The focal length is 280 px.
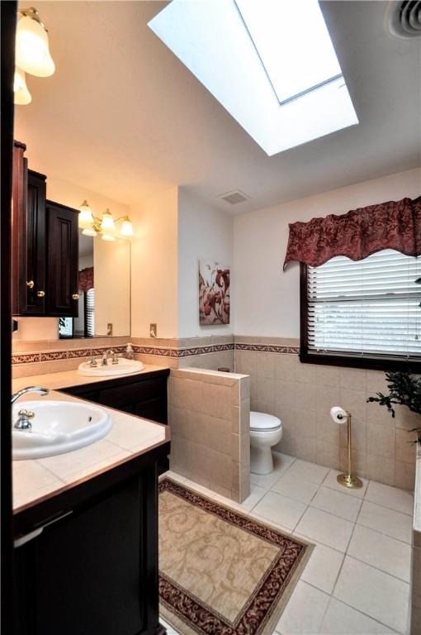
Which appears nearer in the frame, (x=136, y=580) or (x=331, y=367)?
(x=136, y=580)

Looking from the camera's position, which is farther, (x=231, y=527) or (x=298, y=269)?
(x=298, y=269)

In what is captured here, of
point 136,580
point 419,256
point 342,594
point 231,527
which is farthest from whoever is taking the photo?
point 419,256

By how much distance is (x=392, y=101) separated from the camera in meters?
1.45

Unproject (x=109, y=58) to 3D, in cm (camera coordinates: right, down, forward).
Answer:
(-44, -113, 121)

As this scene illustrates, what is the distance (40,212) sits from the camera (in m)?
1.79

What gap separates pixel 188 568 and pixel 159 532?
0.32m

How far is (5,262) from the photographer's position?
1.38 feet

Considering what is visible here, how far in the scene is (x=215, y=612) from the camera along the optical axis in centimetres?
121

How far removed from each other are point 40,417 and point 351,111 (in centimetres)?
227

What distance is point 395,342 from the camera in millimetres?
2139

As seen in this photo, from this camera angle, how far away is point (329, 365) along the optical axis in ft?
7.85

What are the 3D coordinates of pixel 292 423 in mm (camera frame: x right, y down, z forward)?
(765, 989, 2590)

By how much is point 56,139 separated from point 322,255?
213 cm

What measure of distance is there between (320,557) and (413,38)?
244 cm

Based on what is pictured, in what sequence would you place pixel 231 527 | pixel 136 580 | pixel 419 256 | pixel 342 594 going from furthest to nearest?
pixel 419 256 → pixel 231 527 → pixel 342 594 → pixel 136 580

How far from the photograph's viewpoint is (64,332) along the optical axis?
2215 millimetres

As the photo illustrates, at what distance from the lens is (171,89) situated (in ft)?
4.45

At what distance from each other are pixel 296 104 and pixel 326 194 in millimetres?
859

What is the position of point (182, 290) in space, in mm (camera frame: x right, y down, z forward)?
(-239, -232, 2404)

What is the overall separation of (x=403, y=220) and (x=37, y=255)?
2.62 metres

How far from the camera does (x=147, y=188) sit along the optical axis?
2.39 m
